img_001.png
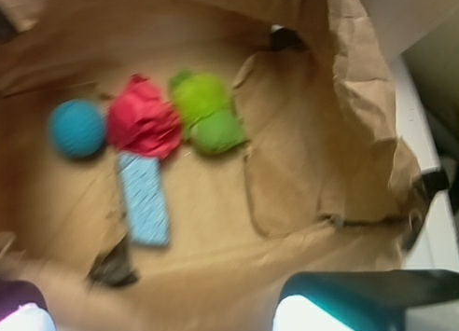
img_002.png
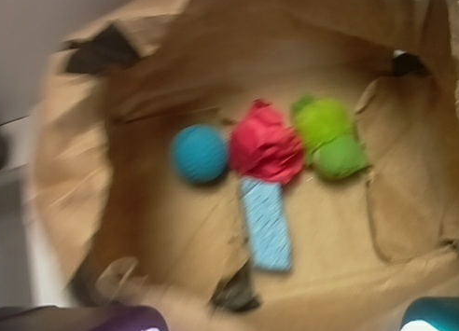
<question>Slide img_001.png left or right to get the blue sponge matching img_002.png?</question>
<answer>right</answer>
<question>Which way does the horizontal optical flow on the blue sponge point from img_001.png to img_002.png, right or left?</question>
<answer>right</answer>
